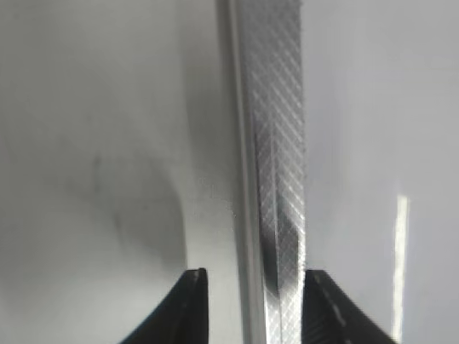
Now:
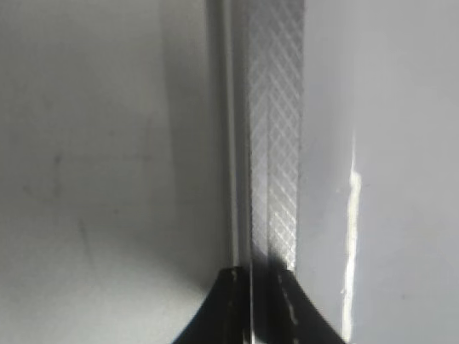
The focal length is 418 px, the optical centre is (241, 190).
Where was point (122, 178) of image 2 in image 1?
[150, 179]
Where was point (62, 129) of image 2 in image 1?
[101, 137]
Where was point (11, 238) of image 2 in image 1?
[57, 231]
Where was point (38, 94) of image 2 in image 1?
[83, 108]
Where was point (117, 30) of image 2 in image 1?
[147, 53]
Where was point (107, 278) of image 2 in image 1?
[137, 269]
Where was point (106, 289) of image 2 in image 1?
[136, 280]
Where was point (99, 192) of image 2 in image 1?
[131, 192]
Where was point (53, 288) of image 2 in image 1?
[91, 276]
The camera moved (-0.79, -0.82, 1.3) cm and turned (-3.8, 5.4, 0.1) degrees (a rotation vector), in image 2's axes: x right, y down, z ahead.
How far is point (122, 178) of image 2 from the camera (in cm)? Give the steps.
In image 1: (150, 179)
Lens distortion: small
Corrected for the turn = (150, 179) rotated by (3.8, -5.4, -0.1) degrees = (107, 151)
Parallax in y = 151 − 178 = -27 px
Pixels from centre = 151 − 190 = -39 px
Depth = (focal length × move down − pixels from centre × move ahead) / parallax = (418 × (-0.82) − (-39) × 1.3) / (-27) = (-342.76 − (-50.7)) / (-27) = -292.06 / (-27) = 10.8 cm
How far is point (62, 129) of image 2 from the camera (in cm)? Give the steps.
In image 1: (101, 137)
Lens distortion: small
Corrected for the turn = (101, 137) rotated by (3.8, -5.4, -0.1) degrees = (54, 106)
Parallax in y = 106 − 129 = -23 px
Pixels from centre = 106 − 190 = -84 px
Depth = (focal length × move down − pixels from centre × move ahead) / parallax = (418 × (-0.82) − (-84) × 1.3) / (-23) = (-342.76 − (-109.2)) / (-23) = -233.56 / (-23) = 10.2 cm
